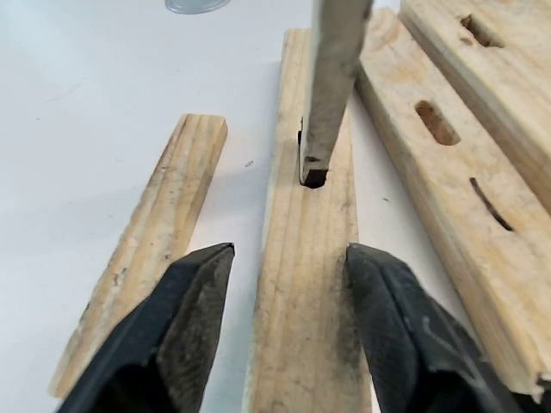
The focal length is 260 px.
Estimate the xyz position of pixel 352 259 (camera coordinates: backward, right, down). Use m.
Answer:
(-0.085, 0.022, 0.011)

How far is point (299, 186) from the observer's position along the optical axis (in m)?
0.11

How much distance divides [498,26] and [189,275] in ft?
0.73

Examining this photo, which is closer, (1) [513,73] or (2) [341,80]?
(2) [341,80]

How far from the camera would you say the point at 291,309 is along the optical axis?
0.09m

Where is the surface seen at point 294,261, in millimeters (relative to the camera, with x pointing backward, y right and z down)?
(-97, 4, 13)

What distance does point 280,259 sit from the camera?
0.322 feet

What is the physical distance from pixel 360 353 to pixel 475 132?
0.360 feet

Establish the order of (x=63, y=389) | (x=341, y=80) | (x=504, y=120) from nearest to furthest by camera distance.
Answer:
(x=341, y=80) → (x=63, y=389) → (x=504, y=120)

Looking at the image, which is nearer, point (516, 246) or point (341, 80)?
point (341, 80)

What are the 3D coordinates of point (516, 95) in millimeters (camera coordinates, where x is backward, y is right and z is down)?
(-123, 111, -63)

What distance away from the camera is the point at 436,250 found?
0.11 m

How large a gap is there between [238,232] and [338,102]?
0.08 meters

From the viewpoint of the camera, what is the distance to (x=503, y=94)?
0.12m

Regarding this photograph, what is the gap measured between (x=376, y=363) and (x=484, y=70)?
157 millimetres

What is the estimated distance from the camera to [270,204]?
0.11 m

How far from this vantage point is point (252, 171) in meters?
0.14

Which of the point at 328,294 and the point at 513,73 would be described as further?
the point at 513,73

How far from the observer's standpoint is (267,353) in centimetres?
8.4

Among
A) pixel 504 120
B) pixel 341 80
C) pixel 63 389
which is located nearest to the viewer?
pixel 341 80

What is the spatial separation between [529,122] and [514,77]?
0.04 m

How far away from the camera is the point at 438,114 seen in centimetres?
12.9
